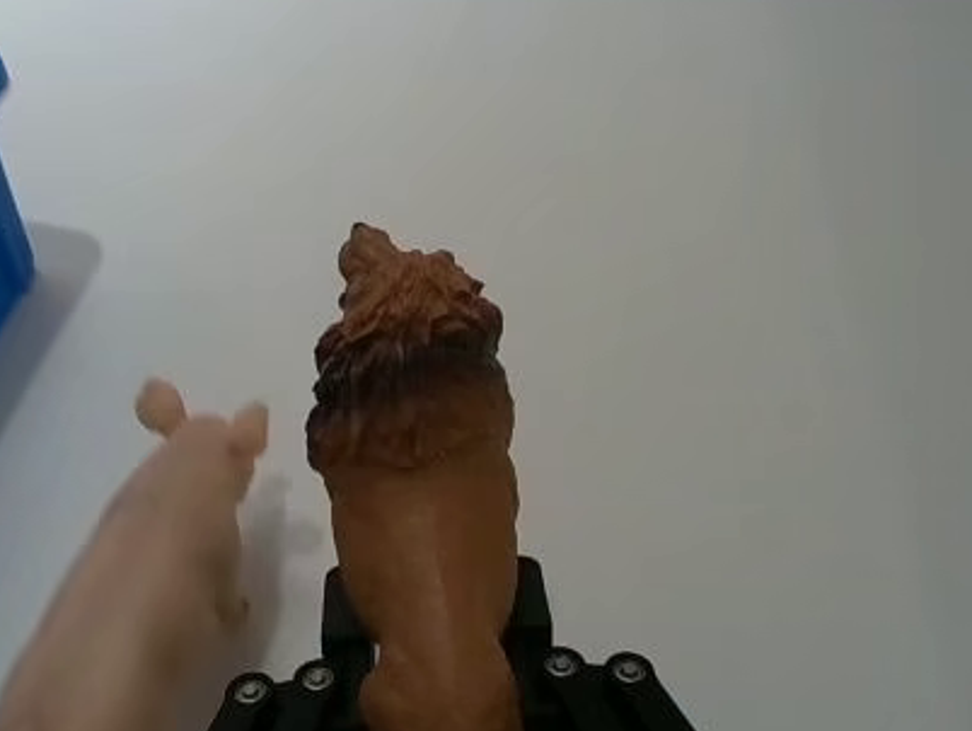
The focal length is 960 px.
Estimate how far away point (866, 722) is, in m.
0.211
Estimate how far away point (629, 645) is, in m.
0.222
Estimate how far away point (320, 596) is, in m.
0.230
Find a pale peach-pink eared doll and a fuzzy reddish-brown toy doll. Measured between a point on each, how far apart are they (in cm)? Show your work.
Pale peach-pink eared doll: at (131, 654), depth ≈ 16.4 cm
Fuzzy reddish-brown toy doll: at (414, 473), depth ≈ 14.5 cm
Gap in the image plane ≈ 5.9 cm
Depth gap = 16.4 − 14.5 = 1.9 cm
Distance = √(gap in the image plane² + depth gap²) = √(5.9² + 1.9²) = 6.2 cm
